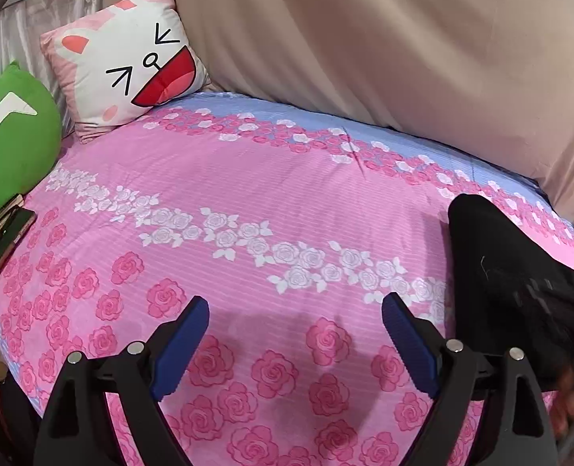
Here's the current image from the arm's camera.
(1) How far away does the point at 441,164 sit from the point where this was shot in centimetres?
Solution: ~42.6 centimetres.
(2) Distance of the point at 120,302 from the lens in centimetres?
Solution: ~17.7 centimetres.
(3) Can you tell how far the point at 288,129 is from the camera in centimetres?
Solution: ~44.1 centimetres.
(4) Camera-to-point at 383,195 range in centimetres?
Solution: ~32.4 centimetres.
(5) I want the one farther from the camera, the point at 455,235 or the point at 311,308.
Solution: The point at 455,235.
